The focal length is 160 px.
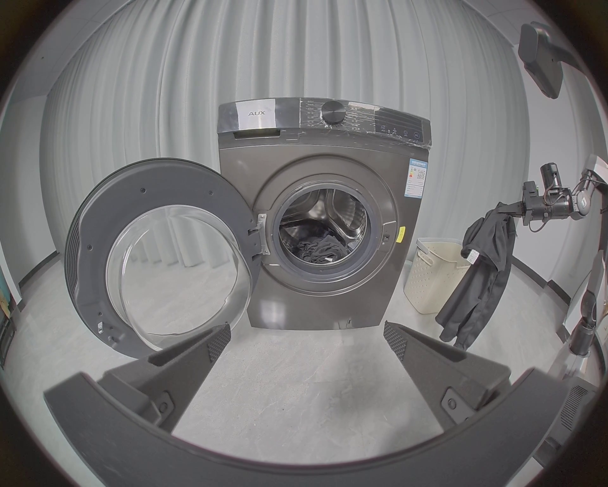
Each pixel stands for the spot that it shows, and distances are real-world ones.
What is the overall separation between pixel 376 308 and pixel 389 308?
0.846 feet

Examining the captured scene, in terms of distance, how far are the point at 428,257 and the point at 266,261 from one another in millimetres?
737

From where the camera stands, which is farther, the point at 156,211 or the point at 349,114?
the point at 349,114

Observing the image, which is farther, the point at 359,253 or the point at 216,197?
the point at 359,253

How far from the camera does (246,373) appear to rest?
0.49 m

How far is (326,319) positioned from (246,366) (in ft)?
1.22

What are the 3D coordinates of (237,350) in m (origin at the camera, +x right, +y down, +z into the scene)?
(-0.272, 0.445, 0.575)

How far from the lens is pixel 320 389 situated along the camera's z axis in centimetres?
45.3

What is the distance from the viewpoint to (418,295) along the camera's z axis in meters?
0.74

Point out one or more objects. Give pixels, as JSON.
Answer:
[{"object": "long dark garment", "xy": [484, 273]}]

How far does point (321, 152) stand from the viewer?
375 millimetres

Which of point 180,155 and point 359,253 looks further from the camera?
point 180,155

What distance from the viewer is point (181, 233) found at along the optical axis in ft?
3.16

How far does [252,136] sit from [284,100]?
11.9cm

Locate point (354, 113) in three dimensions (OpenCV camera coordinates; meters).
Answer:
(0.124, -0.320, 0.329)

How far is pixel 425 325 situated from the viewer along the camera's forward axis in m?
0.67

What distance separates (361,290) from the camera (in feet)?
1.88

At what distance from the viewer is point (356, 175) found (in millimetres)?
410
